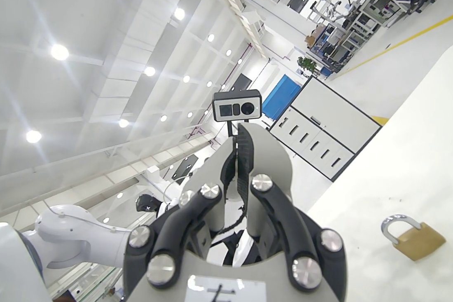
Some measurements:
approx. length of the brass padlock at [414, 239] - 6.6 centimetres
